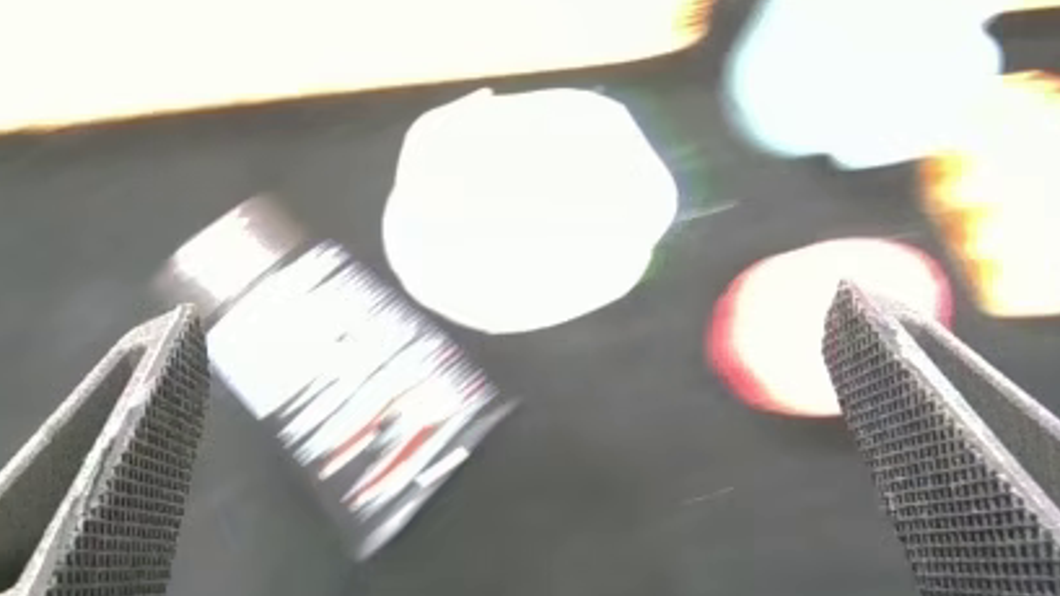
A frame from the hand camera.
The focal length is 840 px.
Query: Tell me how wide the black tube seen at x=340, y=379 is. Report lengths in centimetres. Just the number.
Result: 7.8
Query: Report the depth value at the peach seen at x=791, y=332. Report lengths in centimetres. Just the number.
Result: 32.5
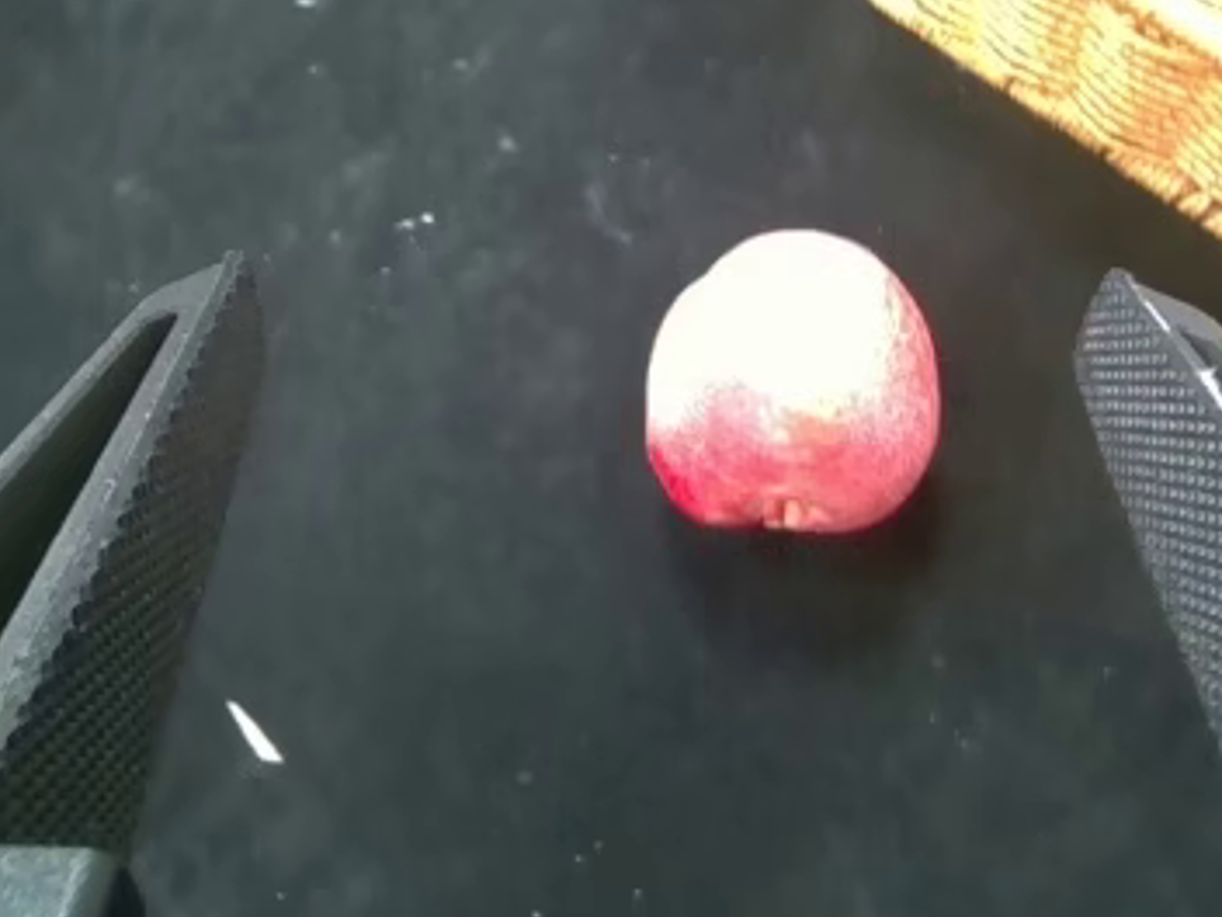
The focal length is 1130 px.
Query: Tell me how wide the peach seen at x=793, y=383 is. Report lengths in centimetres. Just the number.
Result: 6.5
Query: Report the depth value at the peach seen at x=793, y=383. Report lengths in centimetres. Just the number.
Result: 24.0
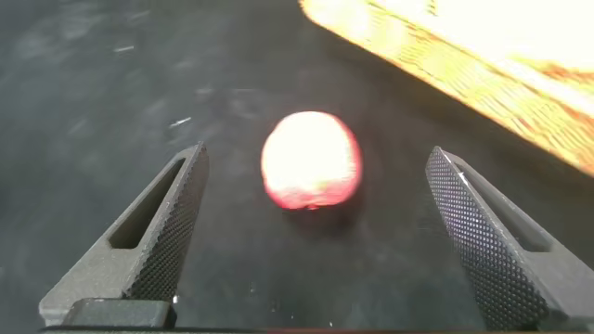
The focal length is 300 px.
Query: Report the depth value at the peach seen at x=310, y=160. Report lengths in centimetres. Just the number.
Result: 19.2
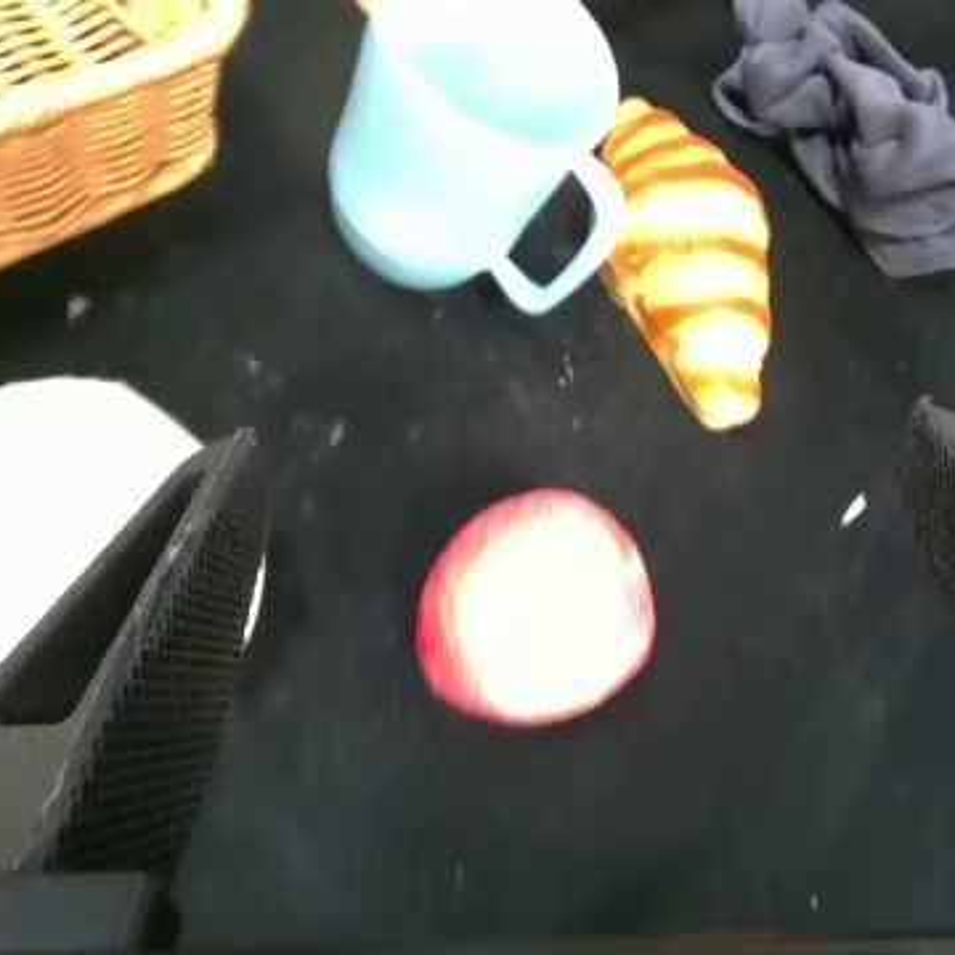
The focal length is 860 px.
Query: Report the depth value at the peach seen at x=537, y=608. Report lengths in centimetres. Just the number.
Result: 23.4
